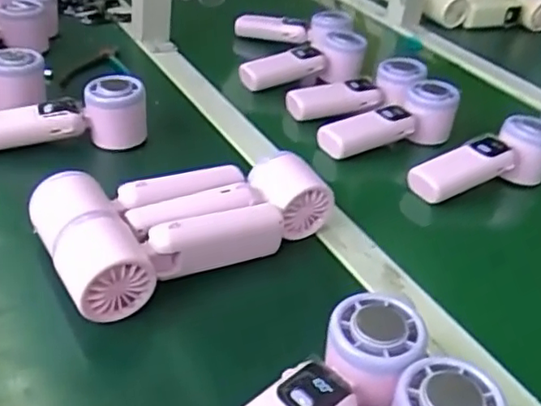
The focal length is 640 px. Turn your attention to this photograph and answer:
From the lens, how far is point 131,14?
2.917ft

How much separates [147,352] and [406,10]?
76.7cm

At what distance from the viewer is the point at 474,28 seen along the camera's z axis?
1.073 meters

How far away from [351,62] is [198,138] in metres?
0.237

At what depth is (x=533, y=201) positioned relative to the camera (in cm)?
68.9

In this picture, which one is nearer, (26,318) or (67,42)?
(26,318)

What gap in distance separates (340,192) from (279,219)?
0.211 m

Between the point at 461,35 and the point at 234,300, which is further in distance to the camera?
the point at 461,35

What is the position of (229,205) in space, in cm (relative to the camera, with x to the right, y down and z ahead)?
(-3.1, 0.2, 48.5)

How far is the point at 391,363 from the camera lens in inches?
14.10

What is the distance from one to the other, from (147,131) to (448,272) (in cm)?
35.2

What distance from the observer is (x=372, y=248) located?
0.525 metres

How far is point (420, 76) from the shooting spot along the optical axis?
2.424ft

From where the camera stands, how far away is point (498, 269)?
70.0 centimetres

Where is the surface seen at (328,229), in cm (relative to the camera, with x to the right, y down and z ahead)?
(4.9, 2.2, 53.5)

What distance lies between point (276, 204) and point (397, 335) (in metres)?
0.161

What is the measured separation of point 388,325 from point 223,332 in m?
0.155

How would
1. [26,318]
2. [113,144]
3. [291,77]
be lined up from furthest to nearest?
1. [291,77]
2. [113,144]
3. [26,318]

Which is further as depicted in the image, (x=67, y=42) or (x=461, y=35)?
(x=461, y=35)

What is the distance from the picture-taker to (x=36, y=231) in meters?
0.493

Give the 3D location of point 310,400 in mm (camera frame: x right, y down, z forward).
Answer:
(21, 107, 345)

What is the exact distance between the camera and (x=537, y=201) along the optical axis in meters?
0.692

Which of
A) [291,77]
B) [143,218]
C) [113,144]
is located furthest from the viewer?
[291,77]
